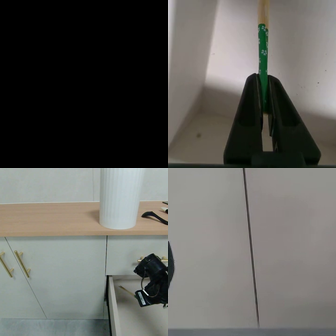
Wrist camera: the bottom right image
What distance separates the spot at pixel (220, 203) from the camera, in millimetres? 484 mm.
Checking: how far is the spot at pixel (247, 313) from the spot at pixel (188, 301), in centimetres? 11.5 cm.
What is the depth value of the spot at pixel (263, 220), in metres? 0.499 m.
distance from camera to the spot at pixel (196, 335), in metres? 0.780 m.
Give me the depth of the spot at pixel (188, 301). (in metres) 0.632 m.
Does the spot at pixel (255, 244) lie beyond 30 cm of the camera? Yes.
